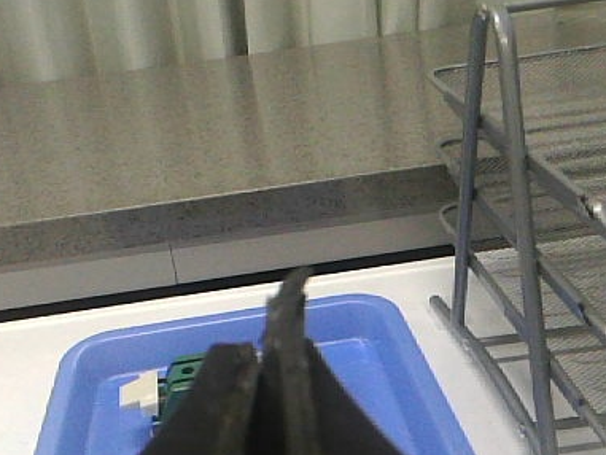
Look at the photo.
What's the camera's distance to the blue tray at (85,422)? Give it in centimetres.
54.9 cm
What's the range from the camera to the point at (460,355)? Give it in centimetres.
60.0 cm
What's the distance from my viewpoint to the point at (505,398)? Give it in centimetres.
52.0 cm
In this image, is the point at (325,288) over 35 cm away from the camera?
Yes
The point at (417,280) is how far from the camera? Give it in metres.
0.712 m
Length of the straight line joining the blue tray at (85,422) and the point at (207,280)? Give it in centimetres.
22.0 cm
